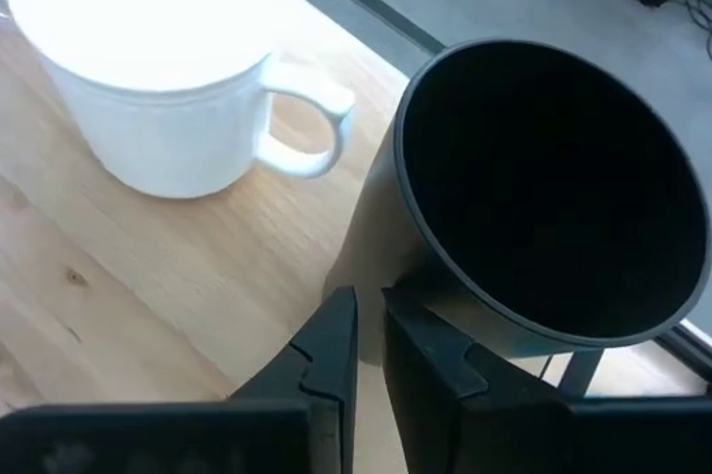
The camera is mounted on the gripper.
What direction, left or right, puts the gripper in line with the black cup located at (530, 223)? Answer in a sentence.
The lateral correction needed for the black cup located at (530, 223) is to the right.

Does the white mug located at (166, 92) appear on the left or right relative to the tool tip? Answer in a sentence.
Relative to the gripper, the white mug located at (166, 92) is on the left.

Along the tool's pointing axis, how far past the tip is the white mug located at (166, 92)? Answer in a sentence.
Counting only the direction the gripper points, the white mug located at (166, 92) is ahead of the jaw tips by 43 millimeters.

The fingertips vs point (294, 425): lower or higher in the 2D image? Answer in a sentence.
The fingertips are higher in the 2D image.

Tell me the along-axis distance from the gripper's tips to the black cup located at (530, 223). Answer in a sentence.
Ignoring sideways offset, the black cup located at (530, 223) is ahead of the fingertips along the tool axis by 47 millimeters.

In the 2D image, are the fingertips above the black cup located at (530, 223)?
No.

